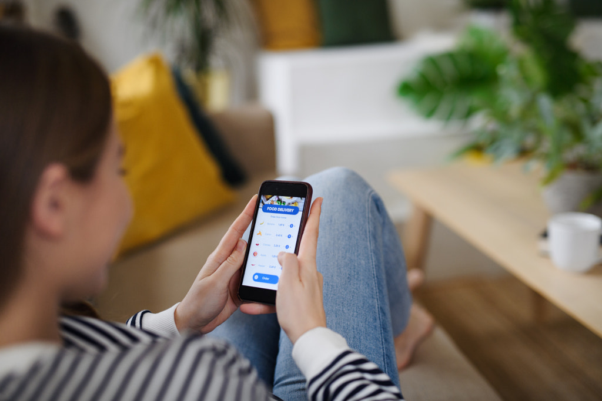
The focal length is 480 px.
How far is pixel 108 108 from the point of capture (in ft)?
1.34

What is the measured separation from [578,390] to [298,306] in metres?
0.81

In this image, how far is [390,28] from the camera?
107 inches

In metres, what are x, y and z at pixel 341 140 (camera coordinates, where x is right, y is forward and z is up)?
(0.18, 2.11, 0.26)

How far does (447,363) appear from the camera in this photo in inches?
33.6

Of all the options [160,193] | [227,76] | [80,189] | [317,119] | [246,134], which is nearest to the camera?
[80,189]

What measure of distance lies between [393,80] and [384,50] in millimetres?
183

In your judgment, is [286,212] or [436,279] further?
[436,279]

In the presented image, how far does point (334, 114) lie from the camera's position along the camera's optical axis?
7.36 feet

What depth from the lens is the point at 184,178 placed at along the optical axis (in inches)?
51.3

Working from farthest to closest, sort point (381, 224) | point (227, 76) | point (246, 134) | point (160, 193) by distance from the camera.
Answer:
point (227, 76) → point (246, 134) → point (160, 193) → point (381, 224)

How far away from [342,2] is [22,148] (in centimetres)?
250

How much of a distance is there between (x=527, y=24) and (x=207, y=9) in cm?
167

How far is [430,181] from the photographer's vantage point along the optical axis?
1.38 metres

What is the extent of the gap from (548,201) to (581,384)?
40 centimetres

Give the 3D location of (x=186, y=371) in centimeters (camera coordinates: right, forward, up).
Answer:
(-8, 35, -12)

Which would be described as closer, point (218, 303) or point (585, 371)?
point (218, 303)

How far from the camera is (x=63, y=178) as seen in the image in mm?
364

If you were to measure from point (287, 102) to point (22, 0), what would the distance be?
1487 millimetres

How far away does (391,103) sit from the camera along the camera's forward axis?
7.45ft

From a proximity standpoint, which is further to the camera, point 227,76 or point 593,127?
point 227,76

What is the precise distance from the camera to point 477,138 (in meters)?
1.94

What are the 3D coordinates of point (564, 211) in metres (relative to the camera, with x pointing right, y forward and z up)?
(0.58, 1.06, -0.02)
